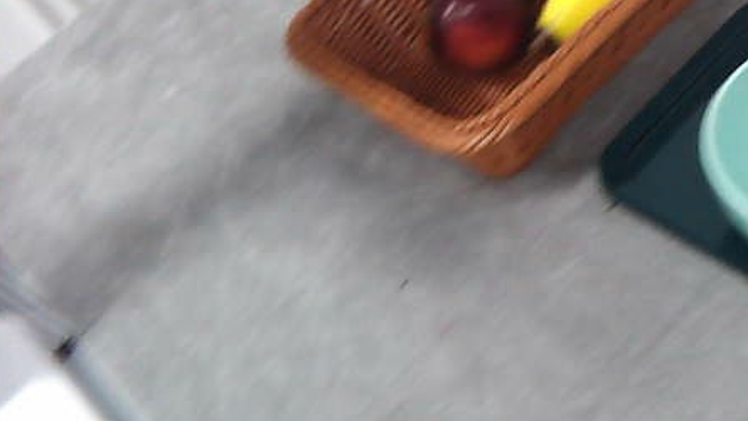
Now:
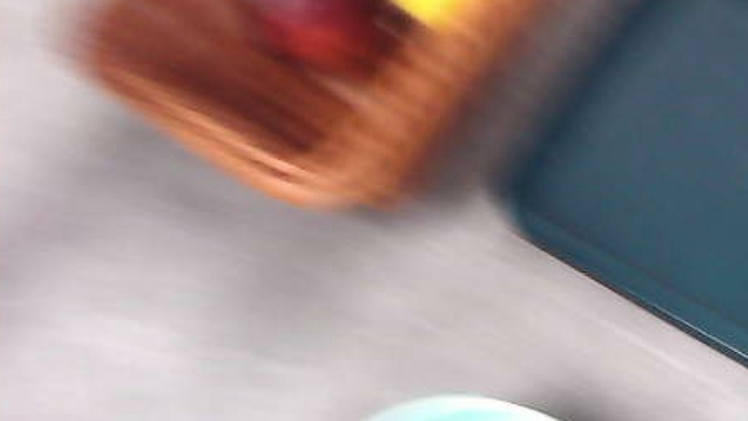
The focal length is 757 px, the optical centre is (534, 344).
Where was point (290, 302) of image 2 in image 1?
[425, 246]
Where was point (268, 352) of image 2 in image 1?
[403, 282]
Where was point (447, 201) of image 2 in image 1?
[559, 179]
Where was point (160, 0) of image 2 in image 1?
[356, 17]
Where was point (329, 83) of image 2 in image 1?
[475, 88]
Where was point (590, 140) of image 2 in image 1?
[680, 140]
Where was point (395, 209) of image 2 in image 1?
[516, 183]
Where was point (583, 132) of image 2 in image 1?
[675, 133]
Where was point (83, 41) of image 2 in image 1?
[297, 37]
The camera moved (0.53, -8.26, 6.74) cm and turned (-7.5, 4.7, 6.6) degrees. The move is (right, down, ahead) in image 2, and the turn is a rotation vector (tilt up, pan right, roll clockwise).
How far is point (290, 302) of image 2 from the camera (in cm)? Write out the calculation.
Match in image 1: (425, 246)
Lens distortion: small
With the camera's turn undone = (425, 246) rotated by (7.5, -4.7, -6.6) degrees = (340, 158)
Disparity in y = 158 - 302 = -144 px
Pixels from centre = 158 - 344 = -186 px
Depth = (focal length × move down - pixels from centre × move ahead) / disparity = (757 × (-8.26) - (-186) × 6.74) / (-144) = (-6252.82 - (-1253.64)) / (-144) = -4999.18 / (-144) = 34.7 cm
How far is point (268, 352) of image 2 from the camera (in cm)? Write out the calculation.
Match in image 1: (403, 282)
Lens distortion: small
With the camera's turn undone = (403, 282) rotated by (7.5, -4.7, -6.6) degrees = (323, 199)
Disparity in y = 199 - 352 = -153 px
Pixels from centre = 199 - 344 = -145 px
Depth = (focal length × move down - pixels from centre × move ahead) / disparity = (757 × (-8.26) - (-145) × 6.74) / (-153) = (-6252.82 - (-977.3)) / (-153) = -5275.52 / (-153) = 34.5 cm
